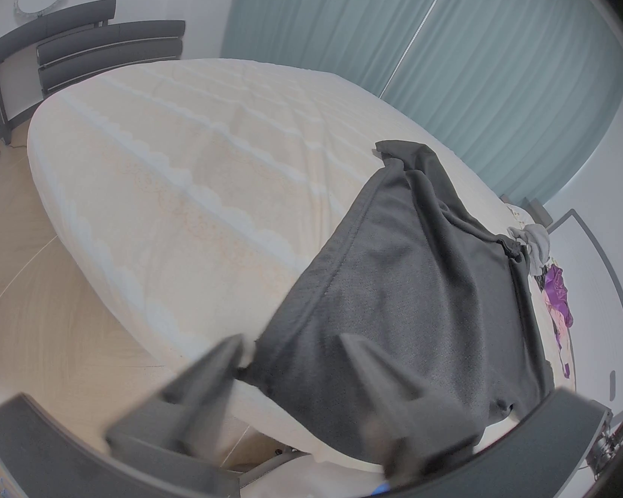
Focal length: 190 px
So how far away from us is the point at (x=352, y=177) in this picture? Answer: Approx. 8 inches
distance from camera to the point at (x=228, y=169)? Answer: Approx. 5 inches
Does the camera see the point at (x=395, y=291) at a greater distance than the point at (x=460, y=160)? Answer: No
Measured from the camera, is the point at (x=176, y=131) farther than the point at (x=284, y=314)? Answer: Yes
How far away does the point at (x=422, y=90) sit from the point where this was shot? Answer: Approx. 41 inches
